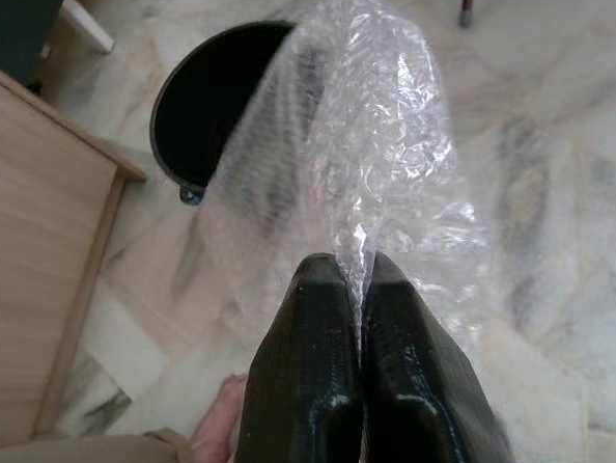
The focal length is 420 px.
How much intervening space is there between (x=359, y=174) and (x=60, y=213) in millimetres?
825

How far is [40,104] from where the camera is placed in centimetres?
73.1

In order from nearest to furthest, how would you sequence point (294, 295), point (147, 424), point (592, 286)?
point (294, 295) → point (592, 286) → point (147, 424)

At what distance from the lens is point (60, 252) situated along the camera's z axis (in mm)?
791

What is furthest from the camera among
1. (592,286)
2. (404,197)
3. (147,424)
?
(147,424)

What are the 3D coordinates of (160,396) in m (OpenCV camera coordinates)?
(-0.283, 0.314, 0.804)

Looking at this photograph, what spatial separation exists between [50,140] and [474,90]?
794 millimetres

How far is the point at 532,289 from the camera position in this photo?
2.155 feet

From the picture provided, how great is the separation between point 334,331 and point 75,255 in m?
0.884

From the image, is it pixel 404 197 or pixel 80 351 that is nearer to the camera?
pixel 404 197

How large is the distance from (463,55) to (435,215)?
856mm

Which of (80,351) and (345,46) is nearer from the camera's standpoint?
(345,46)

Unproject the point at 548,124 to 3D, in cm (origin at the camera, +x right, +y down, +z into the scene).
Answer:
(43.4, -19.4, 75.9)

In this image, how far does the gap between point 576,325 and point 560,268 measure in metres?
0.089

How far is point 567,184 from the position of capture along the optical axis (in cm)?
69.9

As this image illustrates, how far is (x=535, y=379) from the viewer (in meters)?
0.611

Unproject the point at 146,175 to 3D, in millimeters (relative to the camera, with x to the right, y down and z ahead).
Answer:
(-370, -127, 970)

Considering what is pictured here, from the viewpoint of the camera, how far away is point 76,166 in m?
0.806

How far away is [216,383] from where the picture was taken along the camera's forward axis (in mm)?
781

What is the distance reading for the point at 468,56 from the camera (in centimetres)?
84.6

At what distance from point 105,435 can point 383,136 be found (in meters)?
0.911

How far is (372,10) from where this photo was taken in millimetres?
144

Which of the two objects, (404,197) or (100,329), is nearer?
(404,197)
